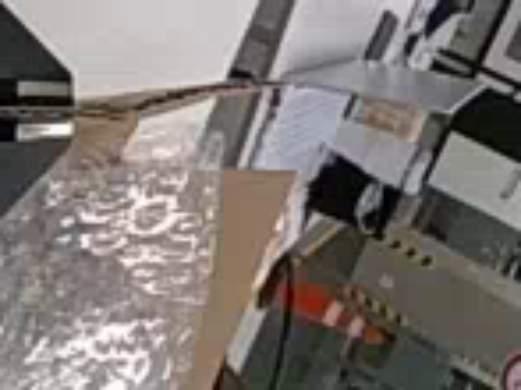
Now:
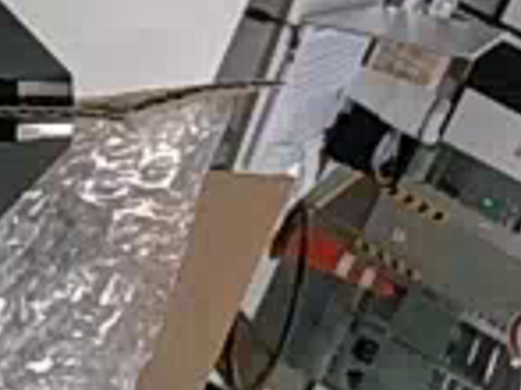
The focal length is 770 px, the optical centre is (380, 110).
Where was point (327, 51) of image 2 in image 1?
[308, 108]
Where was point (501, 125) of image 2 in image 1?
[486, 168]
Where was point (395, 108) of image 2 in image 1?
[377, 160]
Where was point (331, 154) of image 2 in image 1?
[315, 207]
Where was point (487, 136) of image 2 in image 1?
[472, 179]
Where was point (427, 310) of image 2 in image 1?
[417, 357]
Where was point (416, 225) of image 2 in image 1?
[404, 270]
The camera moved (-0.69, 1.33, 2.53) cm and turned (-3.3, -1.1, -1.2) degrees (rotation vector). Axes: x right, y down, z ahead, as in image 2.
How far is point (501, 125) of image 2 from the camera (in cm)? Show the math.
Match in image 1: (486, 168)
Lens distortion: small
Corrected for the turn = (486, 168) rotated by (3.3, 1.1, 1.2) degrees = (500, 126)
Shift in x = 500 - 501 = -1 px, too small to triangulate
Depth by eye ≈ 1076.4 cm
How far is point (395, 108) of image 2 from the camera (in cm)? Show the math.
Match in image 1: (377, 160)
Lens distortion: small
Corrected for the turn = (377, 160) rotated by (3.3, 1.1, 1.2) degrees = (391, 116)
Shift in y = 116 - 108 = 8 px, too small to triangulate
Depth by eye ≈ 145.4 cm
